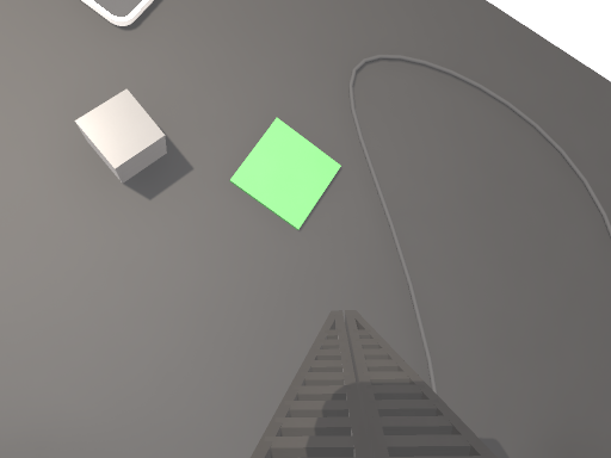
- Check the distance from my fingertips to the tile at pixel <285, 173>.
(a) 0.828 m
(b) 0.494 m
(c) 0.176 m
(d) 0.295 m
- (c)
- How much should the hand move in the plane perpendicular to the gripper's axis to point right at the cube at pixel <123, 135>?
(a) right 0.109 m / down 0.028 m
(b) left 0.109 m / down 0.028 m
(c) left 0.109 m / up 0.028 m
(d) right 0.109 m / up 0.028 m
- (c)
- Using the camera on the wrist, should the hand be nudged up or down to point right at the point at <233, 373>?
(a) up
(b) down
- (b)
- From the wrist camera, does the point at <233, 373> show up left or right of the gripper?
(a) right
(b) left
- (b)
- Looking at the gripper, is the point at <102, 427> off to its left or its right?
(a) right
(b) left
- (b)
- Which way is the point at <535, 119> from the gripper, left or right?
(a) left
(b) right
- (b)
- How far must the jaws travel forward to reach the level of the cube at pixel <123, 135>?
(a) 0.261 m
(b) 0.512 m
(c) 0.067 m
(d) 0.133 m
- (d)
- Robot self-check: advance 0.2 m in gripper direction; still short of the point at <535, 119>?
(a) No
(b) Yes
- (b)
